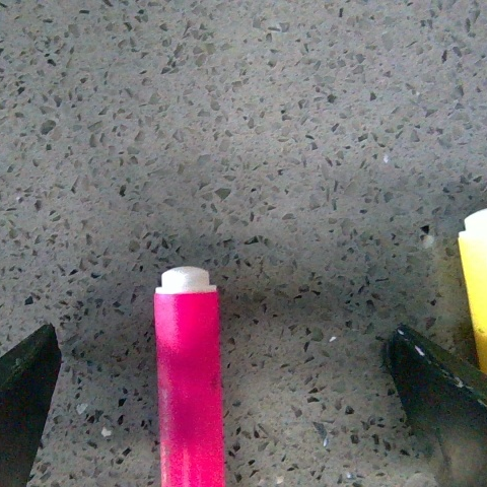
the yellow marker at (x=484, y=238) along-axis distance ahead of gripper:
0.7 centimeters.
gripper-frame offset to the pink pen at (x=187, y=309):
Left by 0.7 centimeters, up by 1.4 centimeters and back by 0.5 centimeters.
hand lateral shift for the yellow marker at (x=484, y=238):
Right by 6.3 centimeters.
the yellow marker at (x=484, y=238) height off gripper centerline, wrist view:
Up by 2.5 centimeters.
